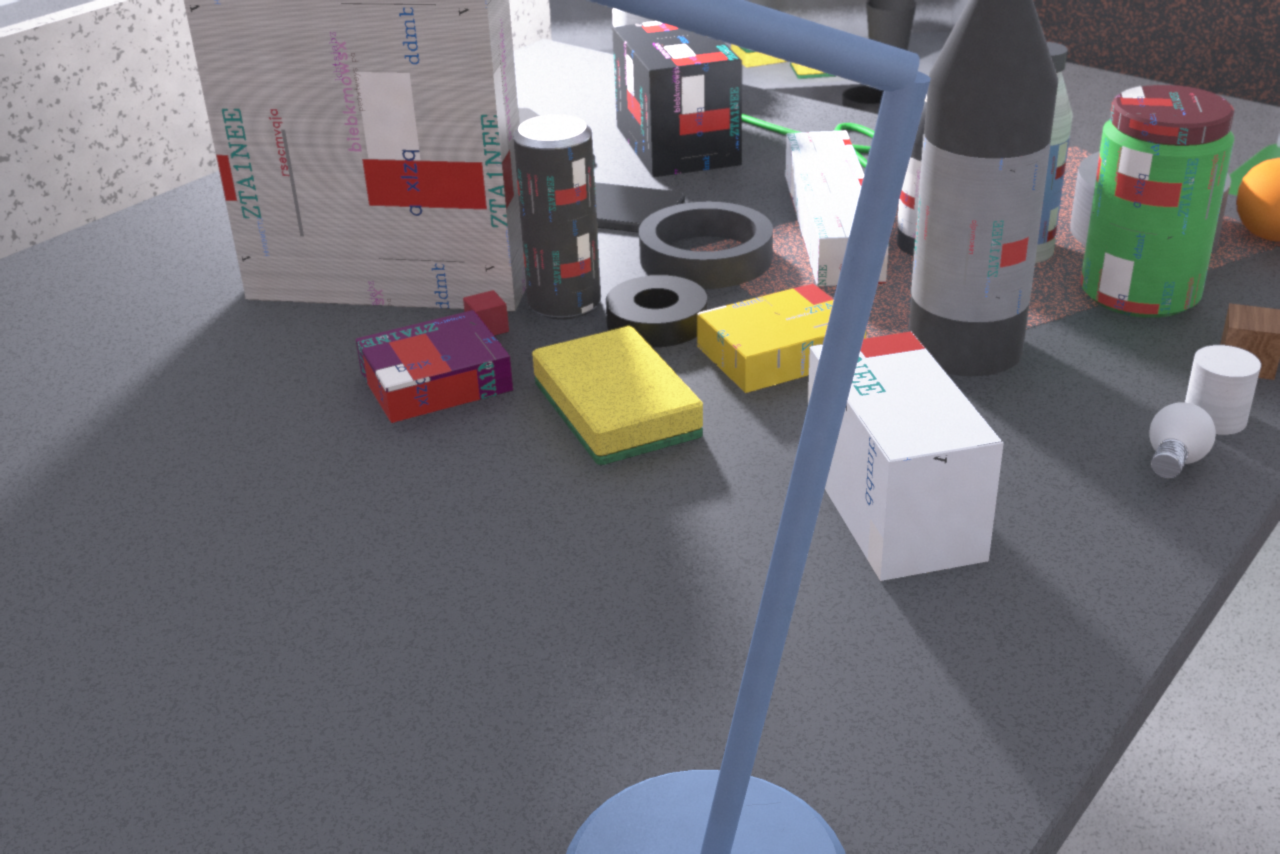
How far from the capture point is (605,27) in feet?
7.27

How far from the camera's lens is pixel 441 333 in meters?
0.94

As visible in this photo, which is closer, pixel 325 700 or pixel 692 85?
pixel 325 700

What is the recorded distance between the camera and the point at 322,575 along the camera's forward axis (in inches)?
30.28

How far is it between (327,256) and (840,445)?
42.9cm

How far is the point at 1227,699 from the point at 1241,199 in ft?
3.72

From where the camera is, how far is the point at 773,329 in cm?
92.4

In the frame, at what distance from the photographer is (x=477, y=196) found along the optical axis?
38.15 inches

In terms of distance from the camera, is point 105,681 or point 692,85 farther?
point 692,85

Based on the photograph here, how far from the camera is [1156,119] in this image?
35.69 inches

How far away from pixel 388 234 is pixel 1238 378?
0.56 meters

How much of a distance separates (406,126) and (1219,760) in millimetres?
1465

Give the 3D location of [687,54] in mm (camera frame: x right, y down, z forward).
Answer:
(40, -312, 1188)

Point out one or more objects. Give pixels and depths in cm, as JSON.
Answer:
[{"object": "jar", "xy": [1157, 199], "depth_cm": 92.4}, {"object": "box", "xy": [434, 365], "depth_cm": 90.0}]

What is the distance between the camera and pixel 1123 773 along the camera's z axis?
1.87 meters

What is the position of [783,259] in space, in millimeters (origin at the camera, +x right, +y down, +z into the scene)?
(108, -126, 1070)

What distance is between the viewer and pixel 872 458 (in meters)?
0.73

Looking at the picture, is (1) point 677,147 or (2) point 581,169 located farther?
(1) point 677,147
